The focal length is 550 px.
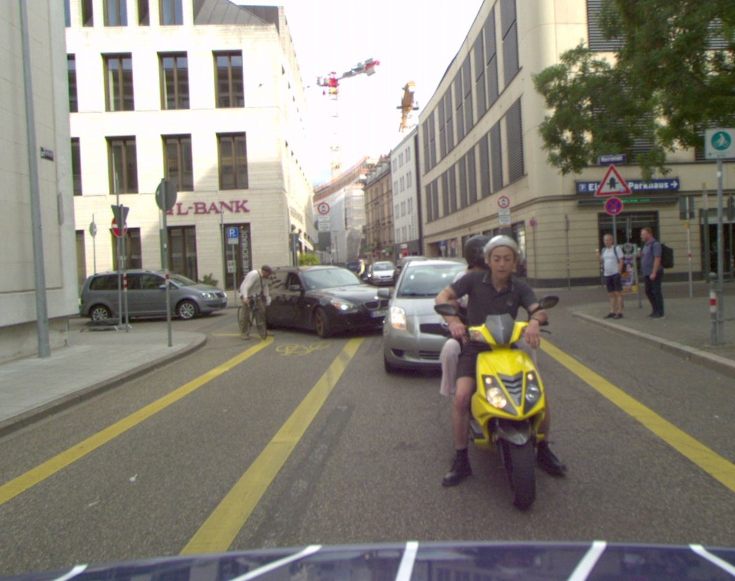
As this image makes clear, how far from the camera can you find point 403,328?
719 centimetres

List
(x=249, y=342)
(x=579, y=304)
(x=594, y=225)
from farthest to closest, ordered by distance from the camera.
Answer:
(x=594, y=225)
(x=579, y=304)
(x=249, y=342)

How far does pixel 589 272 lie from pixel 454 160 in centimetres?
2484

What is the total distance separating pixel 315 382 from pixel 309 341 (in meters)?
4.09

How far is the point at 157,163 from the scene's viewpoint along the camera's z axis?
82.3 ft

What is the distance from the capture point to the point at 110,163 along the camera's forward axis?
2547 centimetres

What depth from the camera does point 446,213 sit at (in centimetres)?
5274

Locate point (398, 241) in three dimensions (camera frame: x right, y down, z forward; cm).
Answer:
(479, -700, 7832)

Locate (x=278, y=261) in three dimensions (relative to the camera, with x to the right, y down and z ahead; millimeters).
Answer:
(-3866, -1343, 25267)

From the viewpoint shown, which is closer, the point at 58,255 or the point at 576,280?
the point at 58,255

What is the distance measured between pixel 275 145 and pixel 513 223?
1168 centimetres

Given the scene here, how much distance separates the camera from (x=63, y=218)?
11.2 metres

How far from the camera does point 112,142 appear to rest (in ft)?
83.3

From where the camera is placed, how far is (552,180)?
25.0 metres

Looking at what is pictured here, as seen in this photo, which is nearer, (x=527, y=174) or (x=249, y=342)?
(x=249, y=342)

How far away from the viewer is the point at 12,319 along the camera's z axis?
961 cm

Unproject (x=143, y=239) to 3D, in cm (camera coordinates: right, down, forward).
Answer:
(-972, -230, 2529)

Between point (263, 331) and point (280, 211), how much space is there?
1365 centimetres

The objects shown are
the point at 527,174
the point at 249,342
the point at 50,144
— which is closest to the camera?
the point at 50,144

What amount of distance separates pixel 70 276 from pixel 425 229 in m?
53.6

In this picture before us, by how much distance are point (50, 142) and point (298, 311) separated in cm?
569

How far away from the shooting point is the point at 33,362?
1025cm

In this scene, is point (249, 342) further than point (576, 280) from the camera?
No
